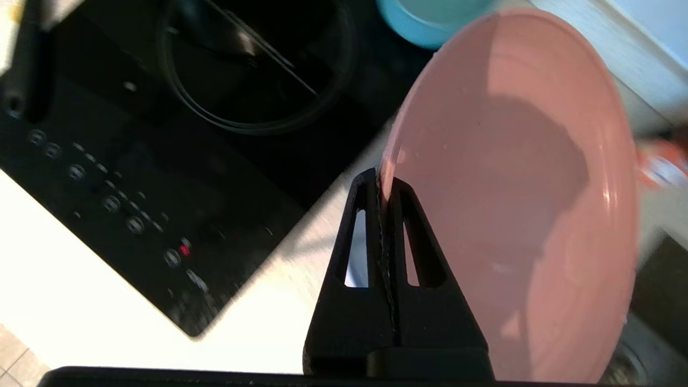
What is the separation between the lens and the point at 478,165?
6.72 inches

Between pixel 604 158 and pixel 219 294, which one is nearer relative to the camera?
pixel 604 158

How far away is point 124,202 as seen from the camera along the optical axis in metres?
0.312

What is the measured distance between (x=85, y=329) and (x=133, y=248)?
3.18 inches

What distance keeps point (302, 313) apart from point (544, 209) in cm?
21.5

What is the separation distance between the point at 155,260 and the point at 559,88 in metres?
0.329

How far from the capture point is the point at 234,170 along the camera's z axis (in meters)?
0.319

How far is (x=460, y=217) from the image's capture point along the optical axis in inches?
6.64

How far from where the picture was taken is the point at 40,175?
31.1cm

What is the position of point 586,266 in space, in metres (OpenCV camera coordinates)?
(0.139, 0.040, 0.201)

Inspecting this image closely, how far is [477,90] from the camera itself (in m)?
0.159

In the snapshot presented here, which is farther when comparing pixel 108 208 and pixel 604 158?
pixel 108 208

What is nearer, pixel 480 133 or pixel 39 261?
pixel 480 133

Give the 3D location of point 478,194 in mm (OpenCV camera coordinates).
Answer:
(66, -2, 173)

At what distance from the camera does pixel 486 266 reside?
0.178 meters

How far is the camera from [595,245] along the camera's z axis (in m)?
0.203

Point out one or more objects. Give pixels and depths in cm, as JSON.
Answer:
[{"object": "black hob", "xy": [134, 160], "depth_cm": 31.6}, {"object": "teal bowl", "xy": [430, 21], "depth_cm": 31.0}, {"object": "pink plate", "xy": [516, 188], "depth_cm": 18.5}]

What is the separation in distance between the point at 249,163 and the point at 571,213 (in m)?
0.253
